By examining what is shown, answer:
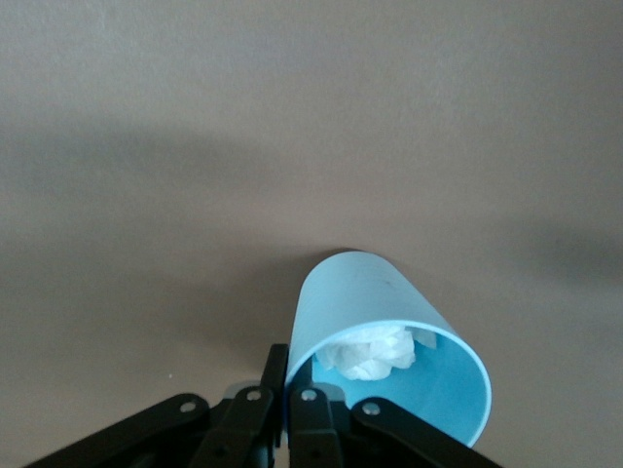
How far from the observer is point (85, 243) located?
0.647 ft

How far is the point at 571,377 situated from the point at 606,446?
58mm

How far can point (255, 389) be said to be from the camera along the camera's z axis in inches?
4.90

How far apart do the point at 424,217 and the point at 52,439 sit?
0.851ft

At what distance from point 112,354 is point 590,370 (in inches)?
10.97

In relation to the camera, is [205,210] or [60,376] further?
[60,376]

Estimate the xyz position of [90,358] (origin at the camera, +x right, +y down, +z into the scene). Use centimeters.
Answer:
(-13.0, 6.9, 21.6)

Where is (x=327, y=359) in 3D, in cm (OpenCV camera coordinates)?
(0.6, 5.5, 17.2)

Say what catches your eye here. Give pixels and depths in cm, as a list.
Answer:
- paler cup (389, 367): 17.1 cm

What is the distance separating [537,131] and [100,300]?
0.243 meters

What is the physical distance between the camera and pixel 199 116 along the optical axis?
0.180 meters

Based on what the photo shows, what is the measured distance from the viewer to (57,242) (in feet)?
0.646

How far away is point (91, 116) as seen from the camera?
0.590ft

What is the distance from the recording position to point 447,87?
0.579 ft

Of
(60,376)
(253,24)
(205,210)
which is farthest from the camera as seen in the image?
(60,376)

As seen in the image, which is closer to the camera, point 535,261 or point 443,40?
point 443,40

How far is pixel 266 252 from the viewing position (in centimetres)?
19.9

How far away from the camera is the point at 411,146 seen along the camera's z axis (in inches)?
7.25
